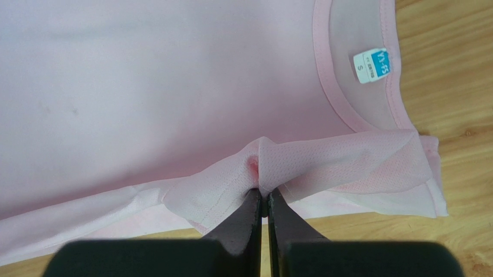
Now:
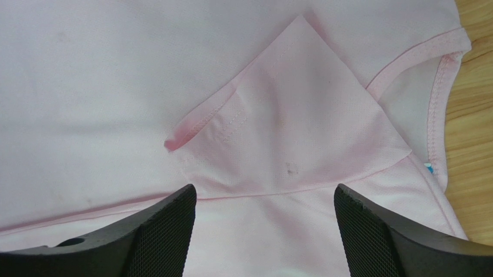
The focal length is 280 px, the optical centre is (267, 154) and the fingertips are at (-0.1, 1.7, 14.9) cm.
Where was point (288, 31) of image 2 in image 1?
out of view
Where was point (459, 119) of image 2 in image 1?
[408, 6]
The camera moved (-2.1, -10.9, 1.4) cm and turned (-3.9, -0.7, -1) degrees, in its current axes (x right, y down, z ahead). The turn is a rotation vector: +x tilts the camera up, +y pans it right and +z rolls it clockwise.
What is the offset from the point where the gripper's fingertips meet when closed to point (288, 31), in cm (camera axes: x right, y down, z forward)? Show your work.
In image 1: out of view, so can't triangulate
Estimated depth ~ 19.9 cm
Right of the camera = (x - centre x) * depth / focal length = (288 - 267) * 19.9 / 280 = 1.5 cm
Down from the camera = (y - centre y) * depth / focal length = (31 - 154) * 19.9 / 280 = -8.7 cm
Offset = (right, down, depth) - fingertips = (1.5, -8.7, 19.9) - (-0.1, 1.7, 14.9) = (1.6, -10.4, 5.0) cm
Would the fingertips close on that exact spot? no
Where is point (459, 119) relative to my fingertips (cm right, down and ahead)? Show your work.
In image 1: (408, 6)
Lens distortion: small
Corrected for the turn = (408, 6) rotated by (3.9, 0.7, 1) degrees = (421, -18)
Disparity in y = -18 - 119 = -137 px
Pixels from centre = -18 - 154 = -172 px
Depth = (focal length * move down - pixels from centre * move ahead) / disparity = (280 * (-10.9) - (-172) * 1.4) / (-137) = (-3052 - (-240.8)) / (-137) = -2811.2 / (-137) = 20.5 cm
Right of the camera ~ 14.2 cm
Down from the camera ~ -2.7 cm
Offset = (right, down, depth) - fingertips = (14.2, -2.7, 20.5) - (-0.1, 1.7, 14.9) = (14.3, -4.4, 5.6) cm
Would the fingertips close on that exact spot? no
